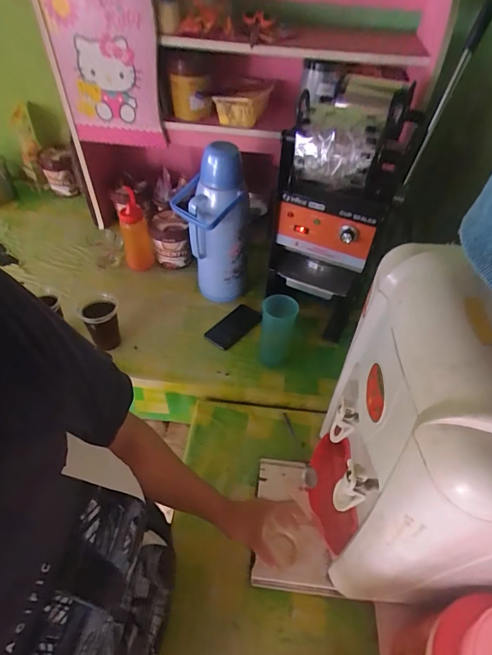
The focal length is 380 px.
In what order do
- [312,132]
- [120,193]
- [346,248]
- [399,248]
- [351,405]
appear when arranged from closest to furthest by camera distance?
[399,248]
[351,405]
[312,132]
[346,248]
[120,193]

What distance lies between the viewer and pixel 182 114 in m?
1.02

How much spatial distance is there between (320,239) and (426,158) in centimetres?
69.3

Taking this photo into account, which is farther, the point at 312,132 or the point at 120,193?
the point at 120,193

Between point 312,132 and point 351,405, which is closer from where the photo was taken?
point 351,405

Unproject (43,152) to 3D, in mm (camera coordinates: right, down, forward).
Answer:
(-690, -596, 1281)

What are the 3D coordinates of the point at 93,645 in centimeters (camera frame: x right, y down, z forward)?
(-9.9, 20.7, 24.4)

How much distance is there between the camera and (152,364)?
891 mm

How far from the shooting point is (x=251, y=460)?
29.99 inches

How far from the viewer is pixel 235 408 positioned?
2.770 feet

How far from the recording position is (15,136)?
1289 millimetres

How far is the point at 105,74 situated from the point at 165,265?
48.9 centimetres

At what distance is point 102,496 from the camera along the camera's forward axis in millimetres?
260

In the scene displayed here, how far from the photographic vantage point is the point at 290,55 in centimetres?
88.0

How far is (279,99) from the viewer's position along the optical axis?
1060mm

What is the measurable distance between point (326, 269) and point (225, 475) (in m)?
0.51

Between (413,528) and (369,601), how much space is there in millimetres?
378

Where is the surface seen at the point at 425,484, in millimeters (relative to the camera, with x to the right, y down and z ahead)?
(147, 129, 307)

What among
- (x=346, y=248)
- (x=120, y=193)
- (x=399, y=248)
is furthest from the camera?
(x=120, y=193)

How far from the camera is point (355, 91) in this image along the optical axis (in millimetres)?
805

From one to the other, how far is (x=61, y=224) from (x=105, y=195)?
17.5cm

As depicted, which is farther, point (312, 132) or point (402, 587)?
point (312, 132)

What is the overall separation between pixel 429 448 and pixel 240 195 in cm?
68.4
